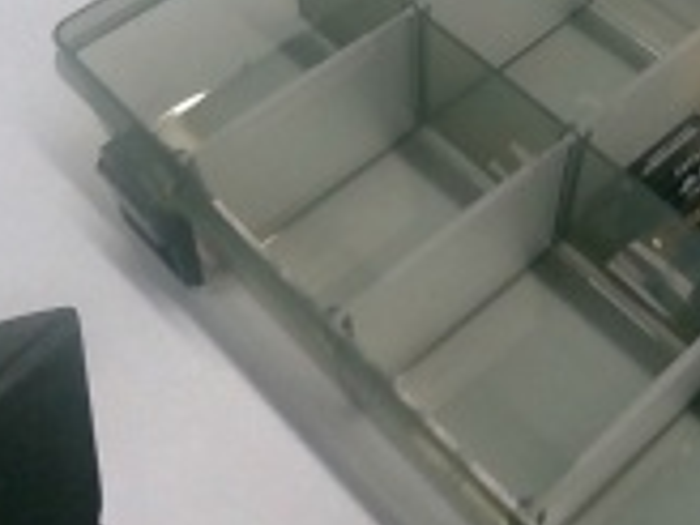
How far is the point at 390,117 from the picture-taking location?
0.226 meters

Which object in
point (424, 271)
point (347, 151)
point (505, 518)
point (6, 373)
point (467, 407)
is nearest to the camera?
point (6, 373)

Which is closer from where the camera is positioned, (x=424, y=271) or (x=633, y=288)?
(x=424, y=271)

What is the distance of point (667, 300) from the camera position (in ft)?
0.634

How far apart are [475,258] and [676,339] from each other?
0.165ft

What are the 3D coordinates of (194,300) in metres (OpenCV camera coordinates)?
(-0.035, 0.009, 0.220)

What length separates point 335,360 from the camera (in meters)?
0.176

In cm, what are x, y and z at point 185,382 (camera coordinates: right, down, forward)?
(-3.6, 2.7, 21.0)

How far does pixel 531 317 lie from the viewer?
20.7 cm

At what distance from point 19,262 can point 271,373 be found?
6.9 cm

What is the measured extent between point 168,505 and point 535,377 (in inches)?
3.24

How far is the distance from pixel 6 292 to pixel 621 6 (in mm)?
174

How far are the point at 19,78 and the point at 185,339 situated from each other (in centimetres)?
9.5

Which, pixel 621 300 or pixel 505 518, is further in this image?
pixel 621 300

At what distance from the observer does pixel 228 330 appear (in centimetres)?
21.5

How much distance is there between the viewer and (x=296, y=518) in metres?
0.191

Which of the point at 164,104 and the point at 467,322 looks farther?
the point at 164,104

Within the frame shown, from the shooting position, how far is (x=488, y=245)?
7.46 inches

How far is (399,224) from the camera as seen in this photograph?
0.736 feet

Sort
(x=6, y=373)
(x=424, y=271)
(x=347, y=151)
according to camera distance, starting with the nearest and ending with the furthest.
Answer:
(x=6, y=373) < (x=424, y=271) < (x=347, y=151)

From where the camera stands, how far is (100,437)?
205mm

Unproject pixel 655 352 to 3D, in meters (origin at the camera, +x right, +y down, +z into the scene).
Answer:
(0.068, 0.020, 0.200)
